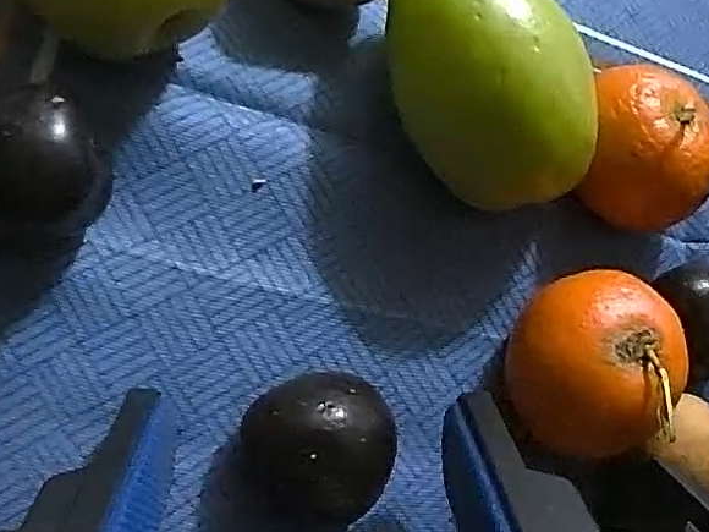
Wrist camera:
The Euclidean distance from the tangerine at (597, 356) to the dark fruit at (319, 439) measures 5.0 cm.
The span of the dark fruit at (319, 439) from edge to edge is 2.6 cm.
